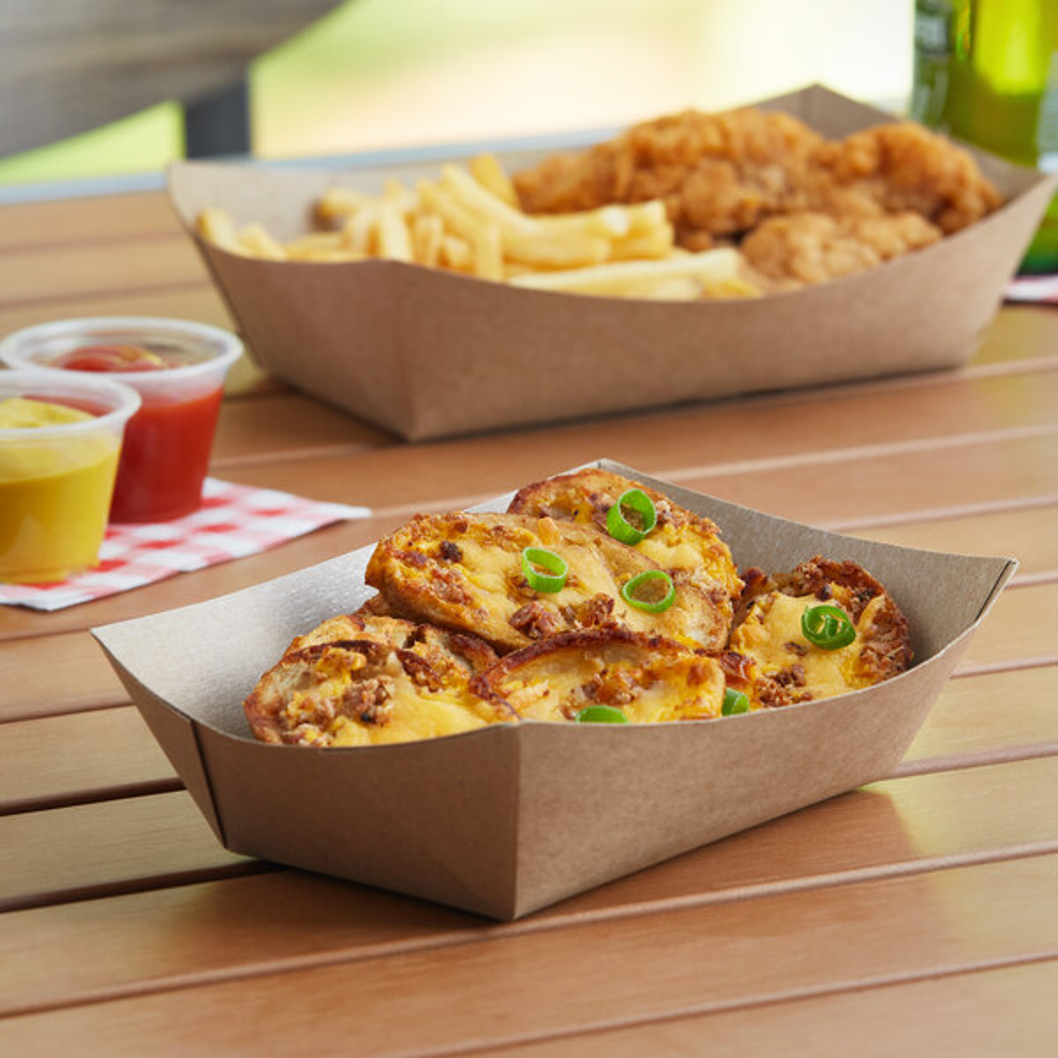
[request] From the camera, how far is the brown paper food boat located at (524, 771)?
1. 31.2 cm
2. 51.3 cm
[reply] 2.
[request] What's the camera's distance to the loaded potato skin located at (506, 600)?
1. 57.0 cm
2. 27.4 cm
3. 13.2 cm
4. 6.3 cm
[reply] 1.
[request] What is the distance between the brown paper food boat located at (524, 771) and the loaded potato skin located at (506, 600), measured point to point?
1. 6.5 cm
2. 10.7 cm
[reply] 1.
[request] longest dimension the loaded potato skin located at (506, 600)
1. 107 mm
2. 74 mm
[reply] 2.
